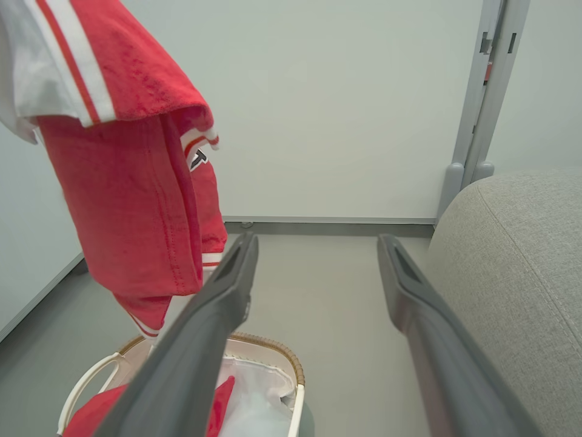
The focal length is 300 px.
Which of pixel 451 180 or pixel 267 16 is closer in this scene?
pixel 267 16

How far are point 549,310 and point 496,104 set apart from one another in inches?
19.96

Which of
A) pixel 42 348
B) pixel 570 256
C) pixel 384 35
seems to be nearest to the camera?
pixel 570 256

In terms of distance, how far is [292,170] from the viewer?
747 mm

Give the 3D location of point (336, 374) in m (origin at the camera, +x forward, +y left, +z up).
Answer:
(0.539, -0.084, -0.284)

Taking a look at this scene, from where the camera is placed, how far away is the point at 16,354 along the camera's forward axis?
2.136 ft

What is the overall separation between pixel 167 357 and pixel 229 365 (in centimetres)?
47.2

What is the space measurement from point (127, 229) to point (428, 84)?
2.009 ft

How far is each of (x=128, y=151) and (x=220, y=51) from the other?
20.89 inches

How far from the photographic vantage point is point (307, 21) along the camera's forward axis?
1.852ft

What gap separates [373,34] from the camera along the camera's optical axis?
557 millimetres

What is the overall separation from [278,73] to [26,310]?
73.8 cm

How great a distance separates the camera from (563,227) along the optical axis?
11.54 inches

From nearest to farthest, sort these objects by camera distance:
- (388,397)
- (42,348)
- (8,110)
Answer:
1. (8,110)
2. (388,397)
3. (42,348)

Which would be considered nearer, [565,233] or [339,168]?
[565,233]

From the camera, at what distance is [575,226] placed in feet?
0.948

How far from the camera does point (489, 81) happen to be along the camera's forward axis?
569 mm

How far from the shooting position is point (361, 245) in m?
0.817

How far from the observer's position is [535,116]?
584mm

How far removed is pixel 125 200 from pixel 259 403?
15.82 inches

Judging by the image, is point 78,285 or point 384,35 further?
point 78,285

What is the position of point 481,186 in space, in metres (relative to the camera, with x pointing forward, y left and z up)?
(0.418, -0.278, 0.046)

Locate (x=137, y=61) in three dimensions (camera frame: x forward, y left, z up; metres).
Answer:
(0.147, 0.075, 0.077)
